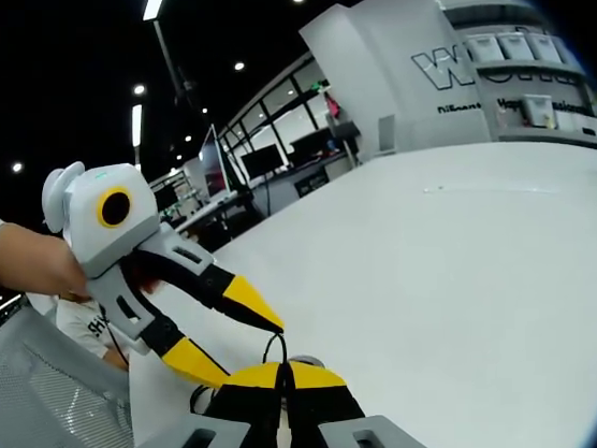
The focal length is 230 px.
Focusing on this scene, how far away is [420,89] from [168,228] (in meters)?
2.339

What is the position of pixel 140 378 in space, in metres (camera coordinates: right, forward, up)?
(-0.196, 0.181, -0.187)

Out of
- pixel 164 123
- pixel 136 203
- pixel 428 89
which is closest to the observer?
pixel 136 203

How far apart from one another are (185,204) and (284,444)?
424.3 centimetres

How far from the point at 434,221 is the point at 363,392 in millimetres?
252

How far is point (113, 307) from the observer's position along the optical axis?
103 millimetres

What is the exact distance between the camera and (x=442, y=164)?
0.535m

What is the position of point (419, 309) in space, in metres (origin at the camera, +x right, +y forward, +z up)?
(0.101, 0.159, -0.068)

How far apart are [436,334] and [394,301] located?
56 millimetres

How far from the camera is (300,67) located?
290.7cm

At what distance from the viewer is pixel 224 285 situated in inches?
5.66

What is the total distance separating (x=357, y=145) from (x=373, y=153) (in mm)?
221

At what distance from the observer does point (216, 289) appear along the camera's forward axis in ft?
0.456

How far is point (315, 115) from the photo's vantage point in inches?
129.53

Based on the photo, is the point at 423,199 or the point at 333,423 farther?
the point at 423,199

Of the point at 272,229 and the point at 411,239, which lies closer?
the point at 411,239

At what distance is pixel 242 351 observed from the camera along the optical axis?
0.190 metres

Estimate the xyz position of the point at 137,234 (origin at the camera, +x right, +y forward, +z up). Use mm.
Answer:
(-118, 137, -5)

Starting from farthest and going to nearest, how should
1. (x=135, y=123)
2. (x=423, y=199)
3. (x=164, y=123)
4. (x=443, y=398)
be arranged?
(x=164, y=123), (x=135, y=123), (x=423, y=199), (x=443, y=398)

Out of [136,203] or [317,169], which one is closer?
[136,203]

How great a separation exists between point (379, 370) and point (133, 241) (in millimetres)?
199

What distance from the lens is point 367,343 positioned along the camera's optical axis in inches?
5.96

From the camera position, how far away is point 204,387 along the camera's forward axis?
0.155 meters
